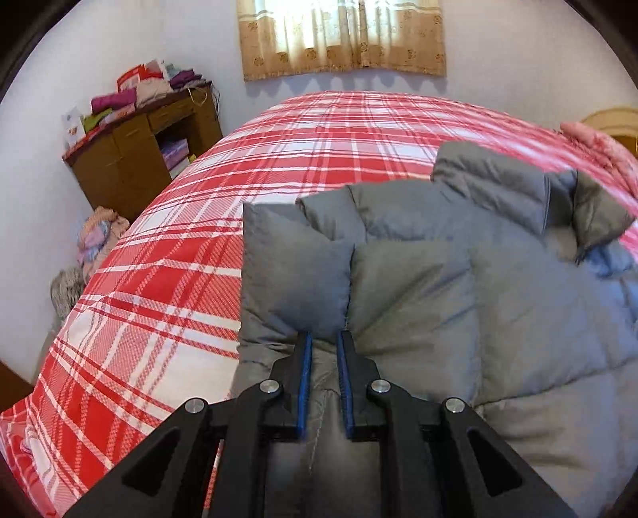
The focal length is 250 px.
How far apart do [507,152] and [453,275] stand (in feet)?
1.393

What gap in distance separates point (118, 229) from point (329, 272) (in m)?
1.447

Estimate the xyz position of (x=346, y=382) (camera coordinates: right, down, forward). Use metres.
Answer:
(0.009, 0.038, 0.079)

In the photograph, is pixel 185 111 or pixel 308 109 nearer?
pixel 308 109

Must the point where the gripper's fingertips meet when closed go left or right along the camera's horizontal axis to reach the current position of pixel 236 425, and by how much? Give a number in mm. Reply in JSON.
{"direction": "left", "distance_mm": 23}

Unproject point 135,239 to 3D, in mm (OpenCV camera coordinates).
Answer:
(-217, -39, 228)

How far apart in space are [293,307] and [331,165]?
0.736 feet

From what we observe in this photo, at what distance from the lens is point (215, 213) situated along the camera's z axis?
0.751 ft

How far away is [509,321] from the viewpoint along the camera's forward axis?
10.8cm

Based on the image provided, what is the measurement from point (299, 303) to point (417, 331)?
5.7 centimetres

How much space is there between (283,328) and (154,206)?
303mm

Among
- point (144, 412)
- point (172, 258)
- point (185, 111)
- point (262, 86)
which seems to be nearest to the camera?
point (144, 412)

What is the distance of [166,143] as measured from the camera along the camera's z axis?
4.165 ft

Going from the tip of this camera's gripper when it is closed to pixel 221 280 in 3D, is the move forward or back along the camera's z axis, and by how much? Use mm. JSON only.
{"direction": "forward", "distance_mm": 33}

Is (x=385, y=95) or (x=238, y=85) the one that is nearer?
(x=385, y=95)

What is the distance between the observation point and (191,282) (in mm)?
165

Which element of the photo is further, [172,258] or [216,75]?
[216,75]

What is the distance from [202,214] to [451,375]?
0.254 metres

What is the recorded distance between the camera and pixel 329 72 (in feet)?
4.369

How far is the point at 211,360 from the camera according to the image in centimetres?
12.2

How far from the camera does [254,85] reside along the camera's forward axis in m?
1.413

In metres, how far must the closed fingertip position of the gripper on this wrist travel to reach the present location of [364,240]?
0.061

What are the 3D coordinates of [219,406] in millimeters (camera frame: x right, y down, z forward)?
(-33, 44, 68)

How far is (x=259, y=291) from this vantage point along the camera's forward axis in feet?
0.386

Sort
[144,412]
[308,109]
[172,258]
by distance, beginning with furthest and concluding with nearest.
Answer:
[308,109]
[172,258]
[144,412]

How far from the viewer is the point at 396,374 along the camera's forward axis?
9.7cm

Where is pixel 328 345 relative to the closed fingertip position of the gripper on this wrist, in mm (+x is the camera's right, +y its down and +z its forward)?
(4, -1, -20)
